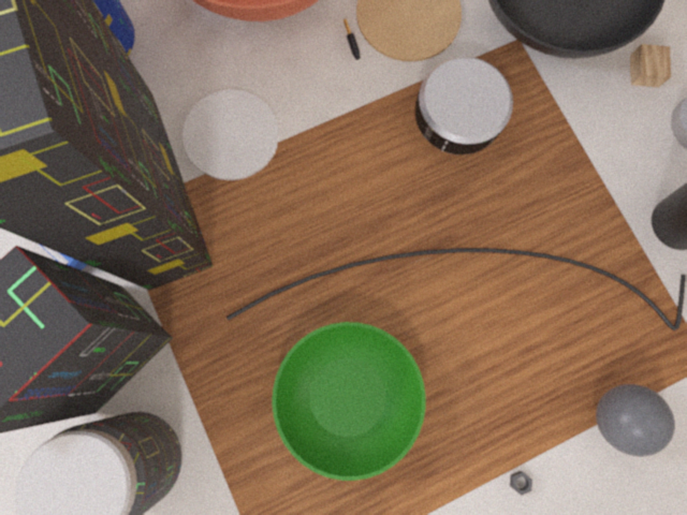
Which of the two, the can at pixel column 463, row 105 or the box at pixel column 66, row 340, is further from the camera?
the can
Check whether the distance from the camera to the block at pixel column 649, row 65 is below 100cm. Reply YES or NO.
YES
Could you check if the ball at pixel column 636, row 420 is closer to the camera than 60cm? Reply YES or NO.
YES
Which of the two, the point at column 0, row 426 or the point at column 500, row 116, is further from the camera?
the point at column 500, row 116
